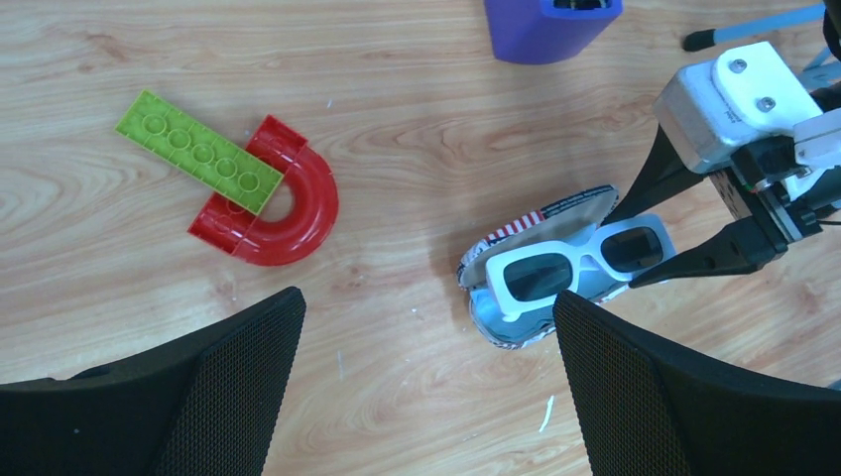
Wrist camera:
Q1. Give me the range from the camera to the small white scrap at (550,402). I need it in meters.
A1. 0.390 m

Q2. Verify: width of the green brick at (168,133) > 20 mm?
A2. yes

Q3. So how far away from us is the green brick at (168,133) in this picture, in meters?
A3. 0.265 m

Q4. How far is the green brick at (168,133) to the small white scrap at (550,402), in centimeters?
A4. 37.0 cm

